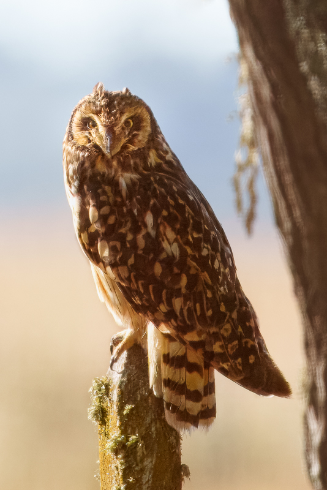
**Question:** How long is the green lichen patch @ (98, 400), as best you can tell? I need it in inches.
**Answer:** approximately 2 inches

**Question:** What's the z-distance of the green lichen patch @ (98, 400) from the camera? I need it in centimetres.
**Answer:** approximately 49 centimetres

